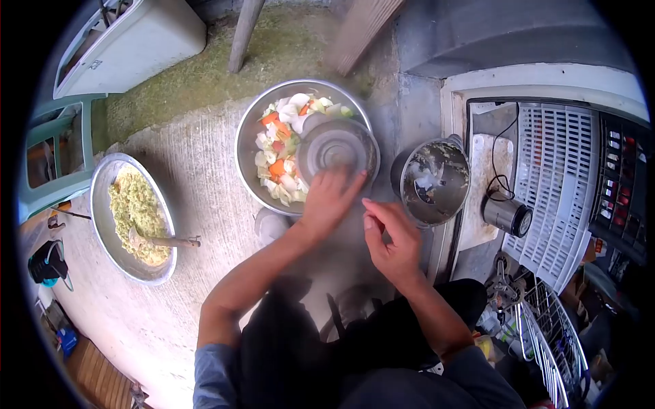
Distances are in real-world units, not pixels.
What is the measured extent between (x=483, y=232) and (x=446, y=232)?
0.169 m

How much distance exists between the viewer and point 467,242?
0.536 m

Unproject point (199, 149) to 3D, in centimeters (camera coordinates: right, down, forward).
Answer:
(-35.5, -13.4, 42.0)

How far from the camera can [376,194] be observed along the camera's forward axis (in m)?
0.500

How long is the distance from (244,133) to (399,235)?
1.135 ft

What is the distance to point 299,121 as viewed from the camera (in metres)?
0.420

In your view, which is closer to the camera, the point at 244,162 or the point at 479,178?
the point at 244,162

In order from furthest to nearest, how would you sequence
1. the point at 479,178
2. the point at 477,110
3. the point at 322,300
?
the point at 322,300 > the point at 479,178 > the point at 477,110

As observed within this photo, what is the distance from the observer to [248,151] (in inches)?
16.20

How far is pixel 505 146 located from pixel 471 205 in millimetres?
219

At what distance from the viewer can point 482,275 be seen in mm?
660

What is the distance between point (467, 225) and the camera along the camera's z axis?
507 millimetres

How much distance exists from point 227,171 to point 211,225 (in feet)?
0.516

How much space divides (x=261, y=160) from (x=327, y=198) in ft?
0.624

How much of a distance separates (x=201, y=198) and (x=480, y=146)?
72.9 cm

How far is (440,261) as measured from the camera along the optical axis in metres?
0.536

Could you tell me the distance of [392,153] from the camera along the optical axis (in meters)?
0.477

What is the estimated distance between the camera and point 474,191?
47.4 cm

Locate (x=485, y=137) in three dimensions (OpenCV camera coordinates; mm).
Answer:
(367, -169, 431)

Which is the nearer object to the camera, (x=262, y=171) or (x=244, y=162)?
(x=244, y=162)

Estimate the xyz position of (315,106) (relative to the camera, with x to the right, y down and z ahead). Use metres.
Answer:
(-0.059, -0.214, 0.426)

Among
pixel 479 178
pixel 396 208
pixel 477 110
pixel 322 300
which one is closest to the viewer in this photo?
pixel 396 208
